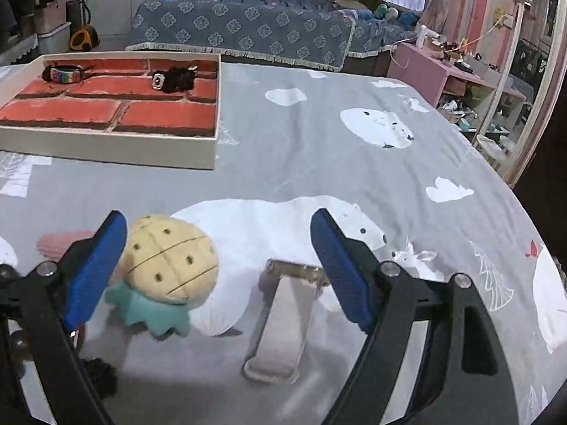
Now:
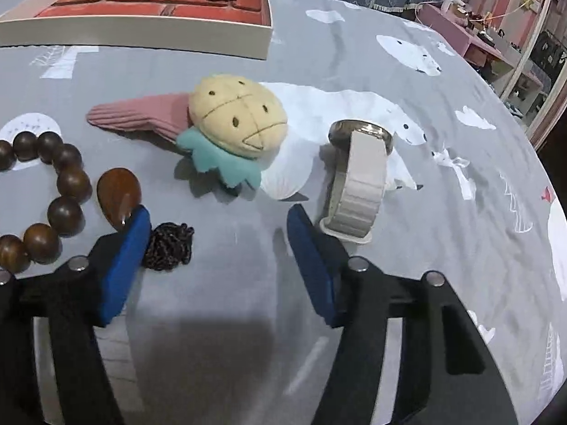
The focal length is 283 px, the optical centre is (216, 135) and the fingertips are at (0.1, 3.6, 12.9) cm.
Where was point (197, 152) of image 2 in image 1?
[123, 307]
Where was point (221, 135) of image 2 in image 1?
[145, 289]
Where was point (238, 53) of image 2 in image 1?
[185, 165]
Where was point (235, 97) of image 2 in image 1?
[158, 251]
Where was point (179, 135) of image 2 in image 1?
[107, 288]
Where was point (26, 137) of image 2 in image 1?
out of view
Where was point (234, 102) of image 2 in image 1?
[157, 256]
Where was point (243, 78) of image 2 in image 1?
[170, 223]
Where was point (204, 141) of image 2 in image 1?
[130, 294]
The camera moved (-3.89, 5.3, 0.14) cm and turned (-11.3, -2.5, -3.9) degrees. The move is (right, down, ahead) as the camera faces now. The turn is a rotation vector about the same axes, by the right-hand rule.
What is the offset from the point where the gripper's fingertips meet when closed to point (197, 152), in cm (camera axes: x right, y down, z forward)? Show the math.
Match in image 1: (123, 307)
Lens distortion: too large to triangulate
Depth by eye ≈ 13.9 cm
Right of the camera = (x - centre x) * depth / focal length = (197 - 216) * 13.9 / 283 = -0.9 cm
Down from the camera = (y - centre y) * depth / focal length = (152 - 135) * 13.9 / 283 = 0.8 cm
Offset = (right, down, depth) - fingertips = (-0.9, 0.8, 13.9) - (0.1, 3.6, 12.9) = (-1.0, -2.8, 1.0) cm
If I closed now, would that point be between the fingertips? no
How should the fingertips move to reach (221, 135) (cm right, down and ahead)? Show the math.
Match in image 1: (145, 289)
Lens distortion: too large to triangulate
Depth by eye ≈ 14.6 cm
Right of the camera = (x - centre x) * depth / focal length = (221 - 216) * 14.6 / 283 = 0.3 cm
Down from the camera = (y - centre y) * depth / focal length = (135 - 135) * 14.6 / 283 = 0.0 cm
Offset = (right, down, depth) - fingertips = (0.3, 0.0, 14.6) - (0.1, 3.6, 12.9) = (0.2, -3.6, 1.7) cm
If I closed now, would that point be between the fingertips? no
